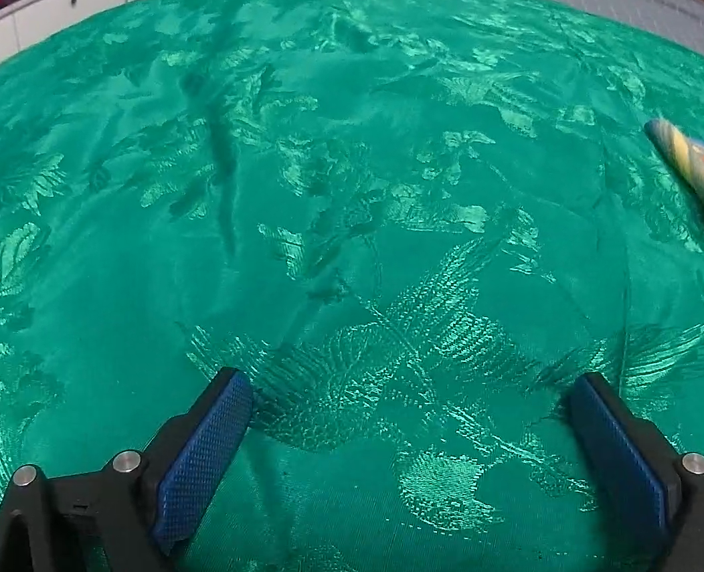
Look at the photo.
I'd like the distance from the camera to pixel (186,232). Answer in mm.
138
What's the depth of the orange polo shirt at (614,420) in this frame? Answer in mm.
can't see any orange polo shirt
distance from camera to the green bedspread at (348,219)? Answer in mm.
142
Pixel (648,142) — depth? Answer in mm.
209
